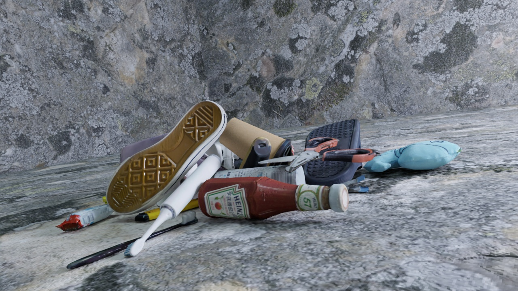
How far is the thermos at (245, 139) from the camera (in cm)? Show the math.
Edges: (226, 125), (293, 154)
Actual size across the line of sight ~ 14.6 cm
Size in pixels = sqrt((293 - 226)**2 + (154 - 125)**2) = 73 px
Focal length ~ 370 px
Distance from the camera = focal length * actual size / size in pixels = 370 * 14.6 / 73 = 74.0 cm
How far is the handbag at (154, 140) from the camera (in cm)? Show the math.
Edges: (119, 162), (225, 169)
Actual size across the line of sight ~ 22.6 cm
Size in pixels = sqrt((225 - 119)**2 + (169 - 162)**2) = 106 px
Distance from the camera = focal length * actual size / size in pixels = 370 * 22.6 / 106 = 78.9 cm
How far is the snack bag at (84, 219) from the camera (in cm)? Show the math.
Edges: (58, 227), (110, 208)
Actual size across the line of sight ~ 9.1 cm
Size in pixels = sqrt((110 - 58)**2 + (227 - 208)**2) = 55 px
Distance from the camera = focal length * actual size / size in pixels = 370 * 9.1 / 55 = 61.2 cm
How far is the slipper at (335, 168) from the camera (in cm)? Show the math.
Edges: (330, 123), (330, 185)
Actual size across the line of sight ~ 12.0 cm
Size in pixels = 185 - 123 = 62 px
Distance from the camera = focal length * actual size / size in pixels = 370 * 12.0 / 62 = 71.6 cm
